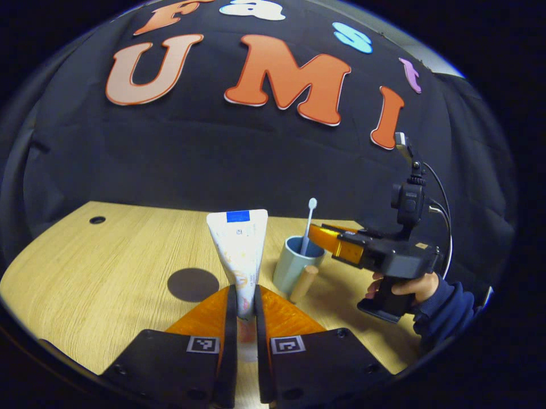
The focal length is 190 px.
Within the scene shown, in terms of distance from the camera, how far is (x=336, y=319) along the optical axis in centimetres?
24.3

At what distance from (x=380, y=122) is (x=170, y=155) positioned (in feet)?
2.42

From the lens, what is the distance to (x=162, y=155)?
1.433 feet

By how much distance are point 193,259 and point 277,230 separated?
0.904 feet

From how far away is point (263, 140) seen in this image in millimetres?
499

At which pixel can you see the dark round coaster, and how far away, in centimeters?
(193, 284), 26.2 centimeters

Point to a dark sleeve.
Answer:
[442, 304]

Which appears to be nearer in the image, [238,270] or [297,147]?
[238,270]

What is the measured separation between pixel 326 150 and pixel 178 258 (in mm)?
547

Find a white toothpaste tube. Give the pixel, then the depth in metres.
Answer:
(239, 250), 0.118 metres

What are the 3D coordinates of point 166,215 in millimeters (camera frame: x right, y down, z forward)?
(-311, 35, 471)

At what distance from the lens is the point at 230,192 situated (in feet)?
1.82

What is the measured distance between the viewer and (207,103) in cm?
40.1

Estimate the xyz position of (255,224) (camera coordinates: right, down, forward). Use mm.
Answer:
(-11, 15, 121)

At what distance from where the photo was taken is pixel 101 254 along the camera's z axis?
0.23 metres

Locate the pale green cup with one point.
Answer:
(293, 271)

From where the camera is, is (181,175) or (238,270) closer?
(238,270)

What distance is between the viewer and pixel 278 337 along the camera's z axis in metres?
0.07

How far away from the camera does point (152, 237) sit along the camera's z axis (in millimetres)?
351

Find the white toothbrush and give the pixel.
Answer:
[306,224]

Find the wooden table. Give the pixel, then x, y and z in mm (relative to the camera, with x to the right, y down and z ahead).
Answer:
(109, 267), at (-294, 136, 213)

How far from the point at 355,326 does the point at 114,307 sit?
0.39m

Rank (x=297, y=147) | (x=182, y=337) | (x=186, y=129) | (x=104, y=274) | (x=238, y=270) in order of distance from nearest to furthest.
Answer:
1. (x=182, y=337)
2. (x=238, y=270)
3. (x=104, y=274)
4. (x=186, y=129)
5. (x=297, y=147)
